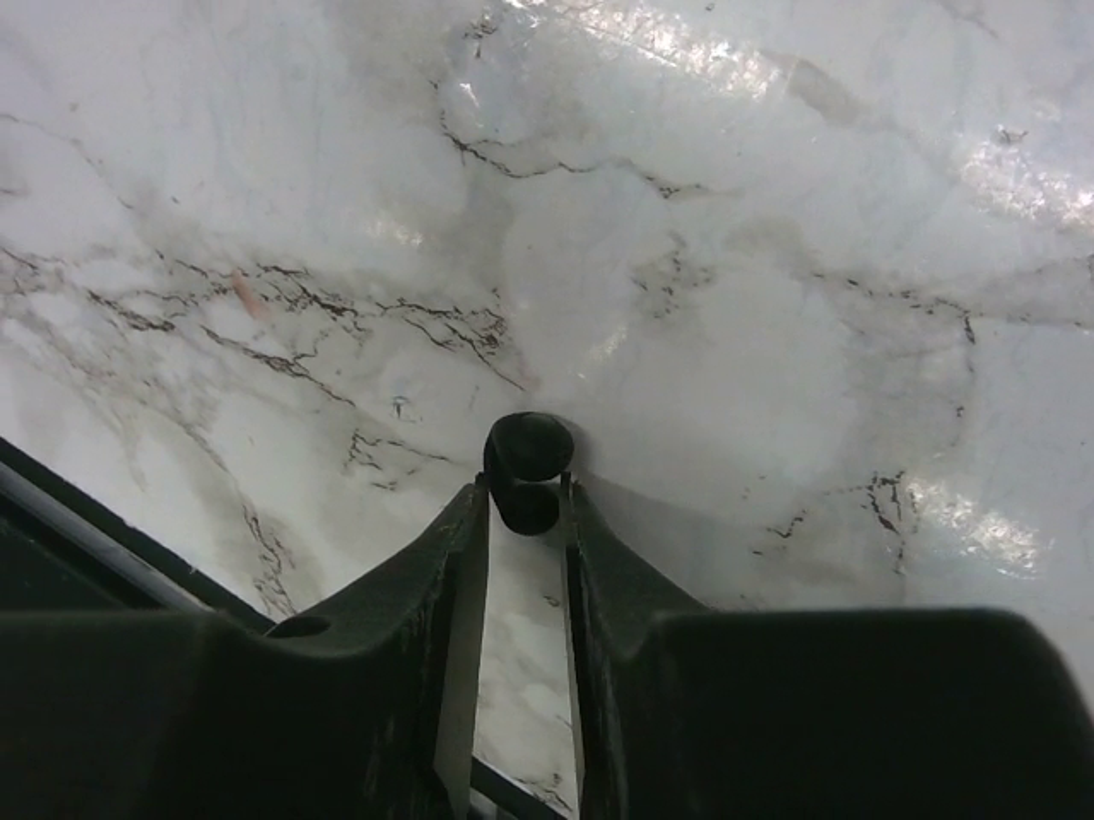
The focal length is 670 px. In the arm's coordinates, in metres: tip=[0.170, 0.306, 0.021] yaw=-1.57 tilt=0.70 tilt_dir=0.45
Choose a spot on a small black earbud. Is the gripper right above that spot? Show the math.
Small black earbud: pixel (530, 445)
Spot straight below the gripper: (524, 502)
Error right in the picture ~ 0.002 m
Error up in the picture ~ 0.013 m
Picture right, in the arm's axes = (cos(yaw), sin(yaw)) = (cos(-1.57), sin(-1.57)) = (0.001, -1.000)
Picture up, in the arm's axes = (-sin(yaw), cos(yaw)) = (1.000, 0.001)
Move = error right * picture right + error up * picture up = 0.002 * (0.001, -1.000) + 0.013 * (1.000, 0.001) = (0.013, -0.002) m
Target = tip + move = (0.170, 0.306) + (0.013, -0.002) = (0.183, 0.304) m
Distance to move = sqrt(0.013**2 + (-0.002)**2) = 0.013 m
Lined up (within 0.02 m)? 0.013 < 0.02, so yes
